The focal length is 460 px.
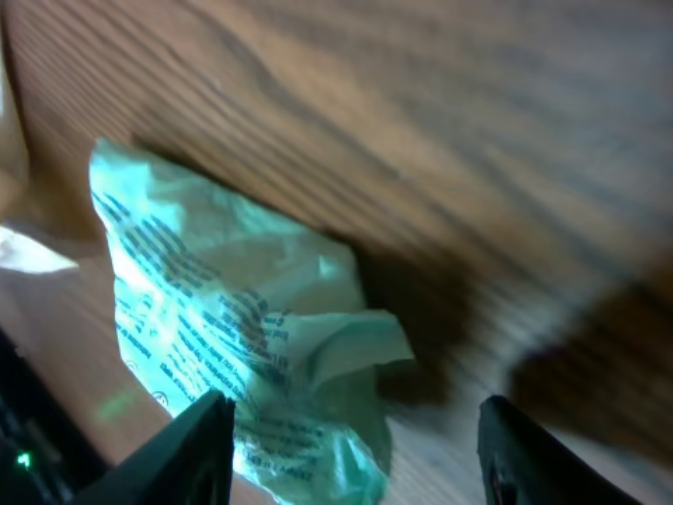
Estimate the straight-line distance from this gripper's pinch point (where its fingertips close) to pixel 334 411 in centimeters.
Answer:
1.0

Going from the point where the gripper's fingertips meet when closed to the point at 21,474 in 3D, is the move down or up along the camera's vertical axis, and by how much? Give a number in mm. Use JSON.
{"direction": "down", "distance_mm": 134}

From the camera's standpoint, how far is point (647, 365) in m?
0.07

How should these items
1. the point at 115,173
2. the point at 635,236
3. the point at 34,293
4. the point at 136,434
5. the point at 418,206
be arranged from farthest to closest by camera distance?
the point at 34,293 > the point at 136,434 > the point at 115,173 > the point at 418,206 > the point at 635,236

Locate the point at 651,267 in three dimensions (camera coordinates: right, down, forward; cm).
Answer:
(5.0, 0.2, 6.9)

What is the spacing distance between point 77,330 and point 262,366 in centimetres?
22.5

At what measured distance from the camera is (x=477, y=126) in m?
0.08

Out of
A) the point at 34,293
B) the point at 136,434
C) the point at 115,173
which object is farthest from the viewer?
the point at 34,293

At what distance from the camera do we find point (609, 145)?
0.07 m

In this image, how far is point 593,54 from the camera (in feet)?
0.21

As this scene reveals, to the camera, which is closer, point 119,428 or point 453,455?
point 453,455

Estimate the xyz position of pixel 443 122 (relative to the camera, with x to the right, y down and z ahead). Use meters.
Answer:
(0.020, -0.024, 0.083)

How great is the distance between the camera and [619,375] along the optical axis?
78mm

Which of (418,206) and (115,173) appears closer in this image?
(418,206)

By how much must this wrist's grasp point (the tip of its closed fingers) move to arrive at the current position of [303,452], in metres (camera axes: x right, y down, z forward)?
(-0.014, 0.011, 0.009)

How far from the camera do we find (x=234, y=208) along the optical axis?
0.12 metres

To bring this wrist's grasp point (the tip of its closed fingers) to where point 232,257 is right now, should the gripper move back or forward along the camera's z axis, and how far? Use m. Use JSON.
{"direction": "forward", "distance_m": 0.018}

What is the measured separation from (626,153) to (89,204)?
199 mm

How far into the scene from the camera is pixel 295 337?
0.10 m

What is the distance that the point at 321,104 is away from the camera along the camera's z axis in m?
0.10

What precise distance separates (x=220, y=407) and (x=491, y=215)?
61 millimetres

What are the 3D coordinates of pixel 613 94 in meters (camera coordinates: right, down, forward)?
(0.041, -0.023, 0.064)

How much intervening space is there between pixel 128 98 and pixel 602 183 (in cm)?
14.0

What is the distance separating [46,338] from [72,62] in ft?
0.78

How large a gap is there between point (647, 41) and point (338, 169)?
0.202ft

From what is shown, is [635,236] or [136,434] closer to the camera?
[635,236]

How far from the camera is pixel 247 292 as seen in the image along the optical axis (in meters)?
0.10
